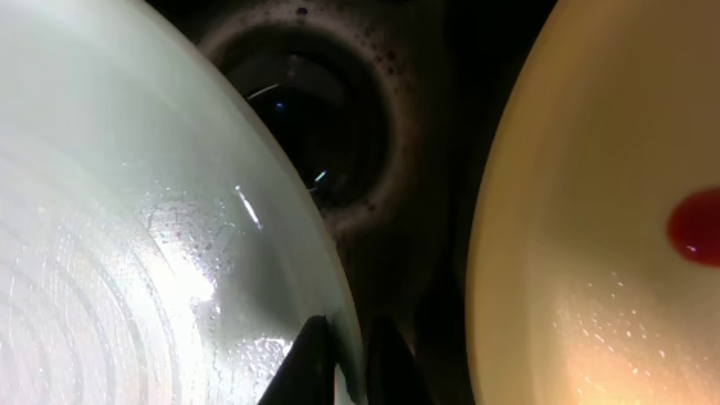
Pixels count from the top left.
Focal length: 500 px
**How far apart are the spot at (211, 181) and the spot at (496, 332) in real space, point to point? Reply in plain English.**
Estimated: 6.4 cm.

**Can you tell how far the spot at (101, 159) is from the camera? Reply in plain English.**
It's roughly 9.7 cm from the lens.

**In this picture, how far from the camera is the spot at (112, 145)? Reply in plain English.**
Its depth is about 9.6 cm.

